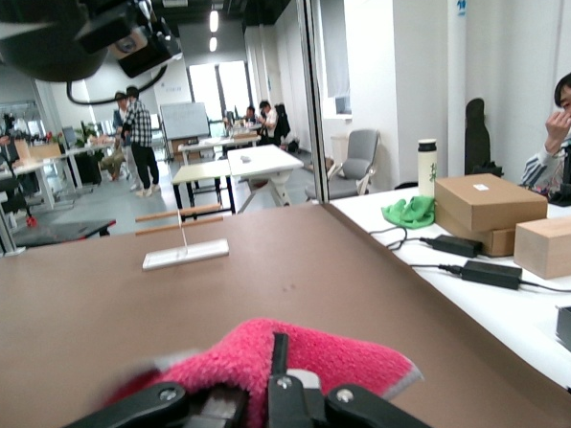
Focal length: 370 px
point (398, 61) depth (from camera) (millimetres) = 2460
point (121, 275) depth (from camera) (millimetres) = 995
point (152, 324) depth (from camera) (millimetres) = 737
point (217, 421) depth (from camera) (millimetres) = 91
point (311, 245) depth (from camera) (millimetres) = 1034
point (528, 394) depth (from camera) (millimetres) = 454
